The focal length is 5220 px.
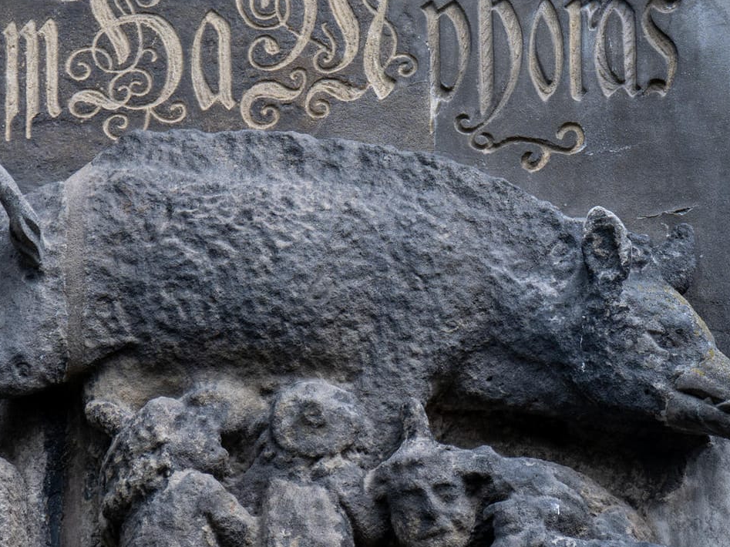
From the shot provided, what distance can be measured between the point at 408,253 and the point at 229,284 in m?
0.27

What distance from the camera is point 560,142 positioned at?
7448 mm

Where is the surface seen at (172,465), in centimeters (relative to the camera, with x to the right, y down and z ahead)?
(-26, 26, 702)

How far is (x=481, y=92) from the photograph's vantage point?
7504 millimetres

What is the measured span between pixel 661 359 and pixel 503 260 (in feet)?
1.00

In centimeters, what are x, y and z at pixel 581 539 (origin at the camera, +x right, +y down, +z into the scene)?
(29, 36, 697)

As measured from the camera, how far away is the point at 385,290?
7.24 m

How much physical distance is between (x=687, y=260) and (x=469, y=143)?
0.37 m

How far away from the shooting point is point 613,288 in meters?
7.21

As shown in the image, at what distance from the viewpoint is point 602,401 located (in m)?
7.17

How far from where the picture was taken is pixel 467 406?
7.29 meters

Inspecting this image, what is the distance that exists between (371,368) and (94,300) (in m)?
0.39

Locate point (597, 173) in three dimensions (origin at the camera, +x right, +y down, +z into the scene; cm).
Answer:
(33, -14, 743)

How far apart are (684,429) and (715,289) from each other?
0.99ft

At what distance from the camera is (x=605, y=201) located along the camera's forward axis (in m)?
7.41

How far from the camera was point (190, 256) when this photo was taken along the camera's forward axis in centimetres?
720

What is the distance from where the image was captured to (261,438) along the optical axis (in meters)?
7.14

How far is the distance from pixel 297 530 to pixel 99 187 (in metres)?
0.65
